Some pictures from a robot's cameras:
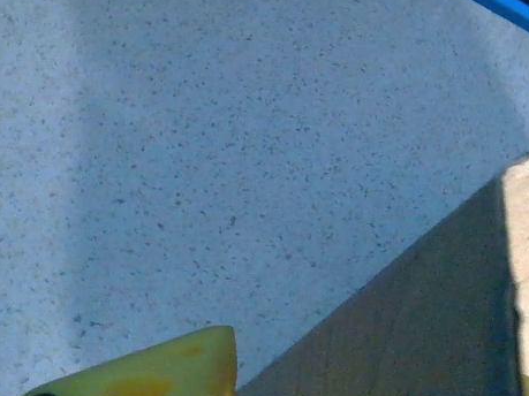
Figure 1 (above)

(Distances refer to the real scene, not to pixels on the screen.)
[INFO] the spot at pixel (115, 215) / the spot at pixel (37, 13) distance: 20.3 cm
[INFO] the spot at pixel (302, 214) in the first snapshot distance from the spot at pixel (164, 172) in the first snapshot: 10.1 cm
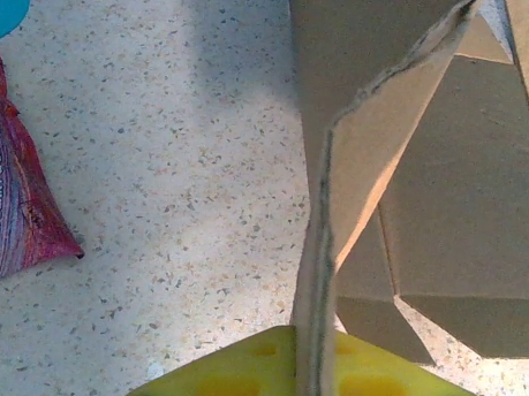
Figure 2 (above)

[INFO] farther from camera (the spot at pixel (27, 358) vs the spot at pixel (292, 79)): the spot at pixel (292, 79)
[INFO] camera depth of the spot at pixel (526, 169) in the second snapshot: 26.6 cm
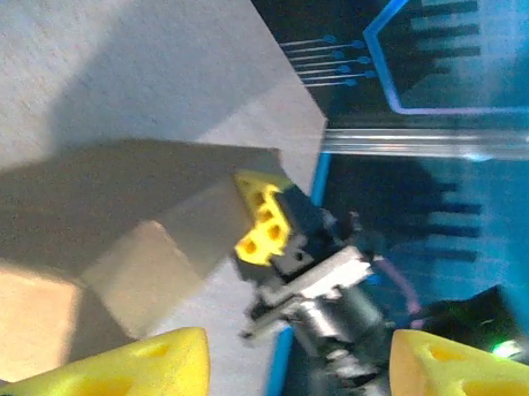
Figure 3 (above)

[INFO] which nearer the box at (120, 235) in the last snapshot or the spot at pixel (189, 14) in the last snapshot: the box at (120, 235) in the last snapshot
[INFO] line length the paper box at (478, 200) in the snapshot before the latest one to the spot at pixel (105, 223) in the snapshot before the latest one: 20.3 cm
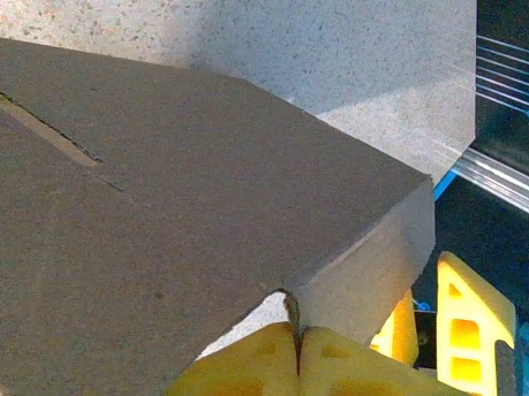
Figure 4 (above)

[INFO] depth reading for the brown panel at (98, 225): 9.3 cm
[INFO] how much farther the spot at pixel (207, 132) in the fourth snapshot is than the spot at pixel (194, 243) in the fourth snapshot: 6.4 cm
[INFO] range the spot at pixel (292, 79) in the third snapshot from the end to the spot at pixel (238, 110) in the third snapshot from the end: 4.4 cm
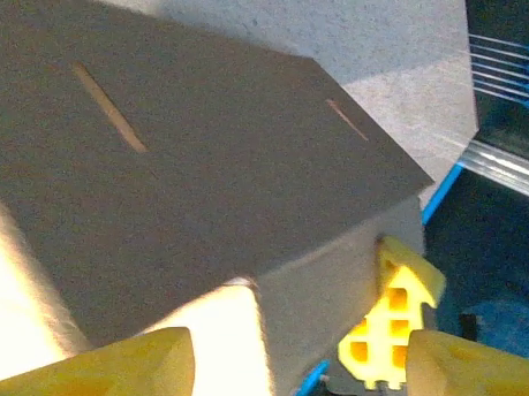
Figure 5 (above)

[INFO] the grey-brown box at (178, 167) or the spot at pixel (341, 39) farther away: the spot at pixel (341, 39)
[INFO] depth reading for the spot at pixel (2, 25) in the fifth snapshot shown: 15.0 cm
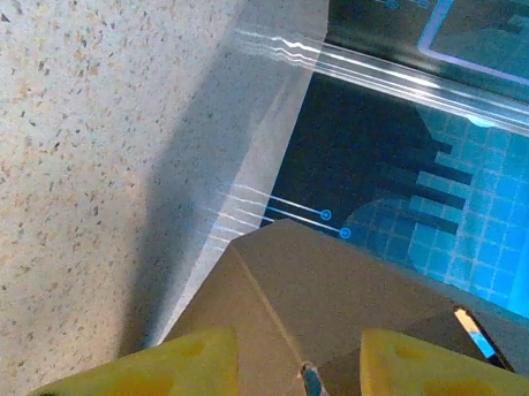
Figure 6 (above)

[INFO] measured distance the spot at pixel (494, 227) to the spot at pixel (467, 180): 8.7 cm
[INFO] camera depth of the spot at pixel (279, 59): 43.4 cm
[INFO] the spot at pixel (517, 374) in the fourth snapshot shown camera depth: 14.9 cm
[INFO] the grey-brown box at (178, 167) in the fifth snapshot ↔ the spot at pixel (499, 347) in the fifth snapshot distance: 67.2 cm
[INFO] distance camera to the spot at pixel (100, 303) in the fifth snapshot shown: 10.1 cm
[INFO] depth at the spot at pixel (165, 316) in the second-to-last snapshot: 10.6 cm
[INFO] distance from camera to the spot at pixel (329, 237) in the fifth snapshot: 16.2 cm
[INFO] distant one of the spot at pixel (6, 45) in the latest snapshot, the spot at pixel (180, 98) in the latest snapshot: the spot at pixel (180, 98) in the latest snapshot
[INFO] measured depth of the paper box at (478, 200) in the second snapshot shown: 25.2 cm
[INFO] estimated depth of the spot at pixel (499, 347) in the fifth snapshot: 65.0 cm
